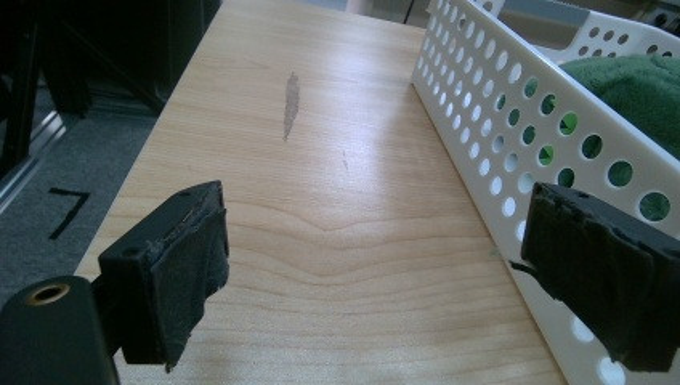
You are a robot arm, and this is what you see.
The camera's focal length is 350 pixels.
Q: Please report the distance between the lens and point (132, 175).
A: 0.161 m
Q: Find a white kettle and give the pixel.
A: I can't answer that: there isn't a white kettle in the photo.
Q: Where in the image can you see any basket wall?
A: (497, 113)
Q: Of point (241, 204) and point (432, 137), which sits deeper in the scene?
A: point (432, 137)
